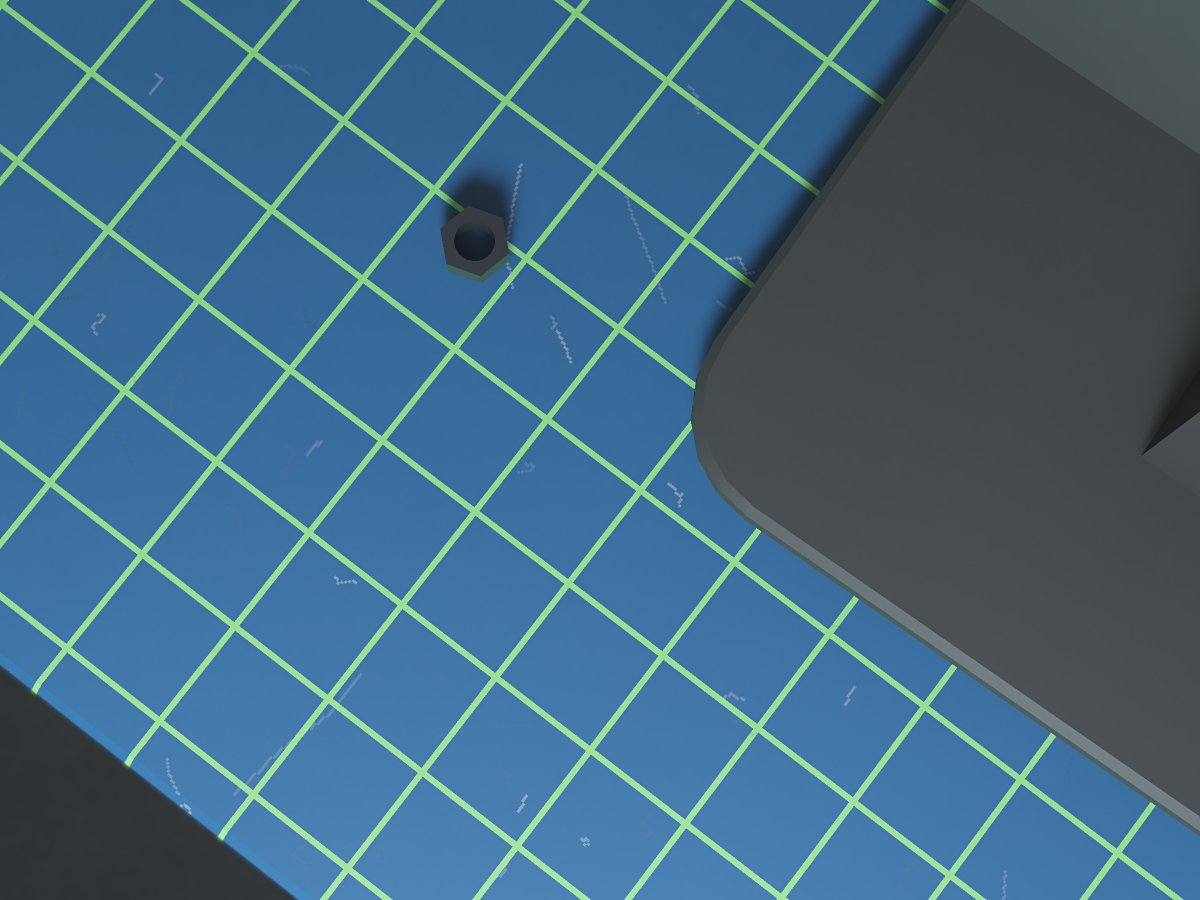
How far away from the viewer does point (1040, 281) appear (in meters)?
0.551

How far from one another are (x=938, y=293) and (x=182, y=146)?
0.157 meters

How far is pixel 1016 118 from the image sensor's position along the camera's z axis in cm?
55.7

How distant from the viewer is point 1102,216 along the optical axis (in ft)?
1.816

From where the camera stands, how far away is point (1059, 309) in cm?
55.0

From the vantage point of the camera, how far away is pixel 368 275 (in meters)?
0.560

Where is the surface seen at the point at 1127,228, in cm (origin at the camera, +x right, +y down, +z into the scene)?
(10.6, -4.4, 55.3)

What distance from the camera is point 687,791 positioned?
54.4 cm

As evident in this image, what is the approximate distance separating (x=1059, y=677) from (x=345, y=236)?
168mm

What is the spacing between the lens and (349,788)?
0.543m

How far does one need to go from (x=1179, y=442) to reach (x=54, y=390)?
0.222 metres

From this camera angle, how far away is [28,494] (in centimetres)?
55.2

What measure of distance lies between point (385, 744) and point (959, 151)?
165mm

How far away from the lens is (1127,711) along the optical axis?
538mm

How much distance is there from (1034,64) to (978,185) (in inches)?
1.10

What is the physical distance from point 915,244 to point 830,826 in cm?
11.7

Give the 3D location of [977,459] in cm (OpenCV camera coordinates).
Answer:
(7.5, 0.2, 54.5)

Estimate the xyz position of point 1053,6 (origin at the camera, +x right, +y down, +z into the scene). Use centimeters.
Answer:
(7.4, -7.2, 44.8)
